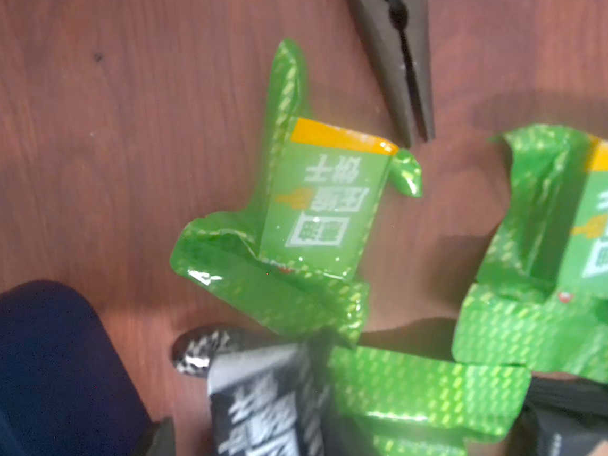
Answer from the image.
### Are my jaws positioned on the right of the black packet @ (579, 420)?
No.

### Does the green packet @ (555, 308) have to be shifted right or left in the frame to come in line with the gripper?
Left.

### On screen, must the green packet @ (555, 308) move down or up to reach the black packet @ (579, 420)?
Down.

